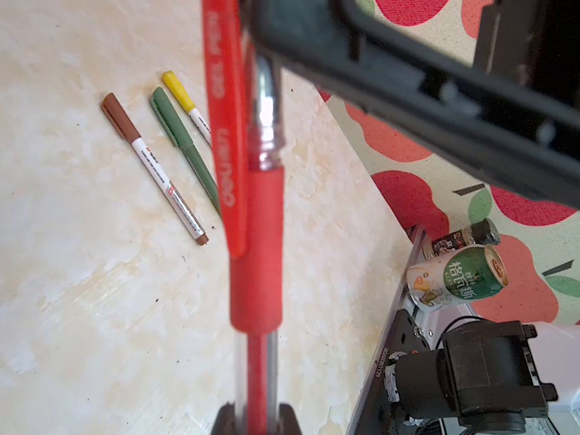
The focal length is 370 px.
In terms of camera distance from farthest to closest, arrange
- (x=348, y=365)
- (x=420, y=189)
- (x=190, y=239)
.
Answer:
(x=420, y=189), (x=348, y=365), (x=190, y=239)

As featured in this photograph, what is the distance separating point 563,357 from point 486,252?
18.6 centimetres

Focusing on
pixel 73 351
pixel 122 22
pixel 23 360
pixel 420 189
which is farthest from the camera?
pixel 420 189

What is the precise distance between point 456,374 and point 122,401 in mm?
299

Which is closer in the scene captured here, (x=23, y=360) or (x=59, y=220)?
(x=23, y=360)

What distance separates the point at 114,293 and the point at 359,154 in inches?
20.35

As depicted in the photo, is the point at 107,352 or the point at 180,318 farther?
the point at 180,318

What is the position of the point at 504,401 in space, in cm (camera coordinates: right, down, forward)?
(18.1, 14.7, 34.7)

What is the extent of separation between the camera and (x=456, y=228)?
672mm

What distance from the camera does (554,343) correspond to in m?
0.349

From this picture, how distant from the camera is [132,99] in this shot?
1.059 ft

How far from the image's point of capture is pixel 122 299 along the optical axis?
256 mm

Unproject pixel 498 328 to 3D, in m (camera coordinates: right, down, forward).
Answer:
(0.189, 0.095, 0.370)

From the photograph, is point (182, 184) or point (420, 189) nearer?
point (182, 184)

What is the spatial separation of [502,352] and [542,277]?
1.177 ft

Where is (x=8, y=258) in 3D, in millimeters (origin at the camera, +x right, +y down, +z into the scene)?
(-173, 23, 212)

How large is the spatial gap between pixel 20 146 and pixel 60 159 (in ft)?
0.084

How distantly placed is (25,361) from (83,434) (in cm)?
5.3

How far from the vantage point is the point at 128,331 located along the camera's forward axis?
252 millimetres

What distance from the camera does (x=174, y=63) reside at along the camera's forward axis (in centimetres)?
37.9

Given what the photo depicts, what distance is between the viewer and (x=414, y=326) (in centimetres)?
52.7

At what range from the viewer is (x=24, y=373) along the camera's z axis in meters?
0.200

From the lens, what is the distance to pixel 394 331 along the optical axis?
1.605 feet
